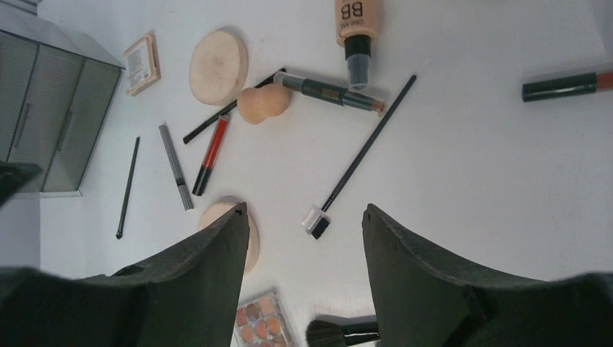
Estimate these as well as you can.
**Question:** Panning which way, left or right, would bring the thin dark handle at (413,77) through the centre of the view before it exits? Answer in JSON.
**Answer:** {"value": "right"}

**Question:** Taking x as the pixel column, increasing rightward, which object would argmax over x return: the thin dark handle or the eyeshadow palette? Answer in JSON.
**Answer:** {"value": "the thin dark handle"}

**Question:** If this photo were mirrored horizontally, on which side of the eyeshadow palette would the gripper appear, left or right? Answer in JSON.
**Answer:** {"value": "left"}

